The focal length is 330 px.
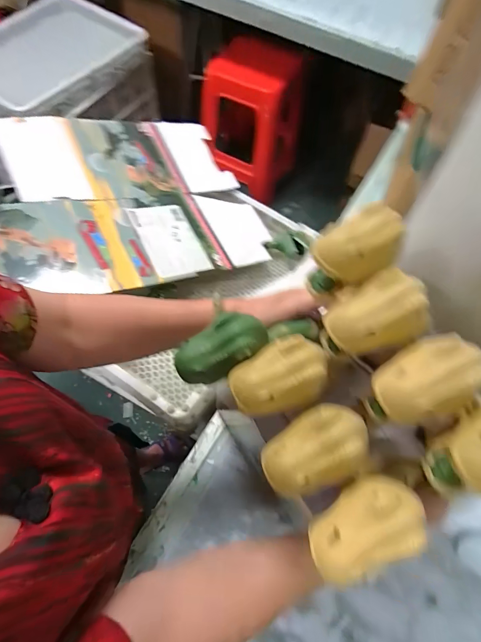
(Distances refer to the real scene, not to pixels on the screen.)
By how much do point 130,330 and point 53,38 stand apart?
180.7 cm

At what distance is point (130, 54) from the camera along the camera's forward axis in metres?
1.377

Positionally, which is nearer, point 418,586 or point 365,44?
point 418,586

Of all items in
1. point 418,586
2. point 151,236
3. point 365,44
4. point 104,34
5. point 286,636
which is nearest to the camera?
point 286,636

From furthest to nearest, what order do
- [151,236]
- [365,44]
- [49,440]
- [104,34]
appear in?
[104,34]
[365,44]
[151,236]
[49,440]

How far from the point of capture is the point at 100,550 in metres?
0.202

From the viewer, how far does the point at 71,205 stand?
2.124ft

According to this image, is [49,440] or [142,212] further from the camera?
[142,212]

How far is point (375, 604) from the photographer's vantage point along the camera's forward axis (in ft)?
1.363

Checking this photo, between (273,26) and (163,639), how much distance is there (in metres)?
1.558

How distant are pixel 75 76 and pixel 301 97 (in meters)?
0.833

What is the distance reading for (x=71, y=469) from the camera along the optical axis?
20.8cm

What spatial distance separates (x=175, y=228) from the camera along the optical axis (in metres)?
0.710

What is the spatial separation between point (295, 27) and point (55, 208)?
103.9cm

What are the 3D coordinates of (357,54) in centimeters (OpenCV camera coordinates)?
(34.7, -78.0, 116.6)

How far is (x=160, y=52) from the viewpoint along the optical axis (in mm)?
1651

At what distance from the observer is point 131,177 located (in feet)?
2.439

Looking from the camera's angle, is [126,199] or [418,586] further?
[126,199]

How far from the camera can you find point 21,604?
0.137m

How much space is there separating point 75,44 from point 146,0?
13.47 inches

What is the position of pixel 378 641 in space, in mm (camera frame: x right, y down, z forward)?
(189, 443, 389)

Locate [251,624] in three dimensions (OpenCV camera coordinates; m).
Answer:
(0.008, 0.227, 0.209)

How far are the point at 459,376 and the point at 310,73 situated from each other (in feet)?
4.549
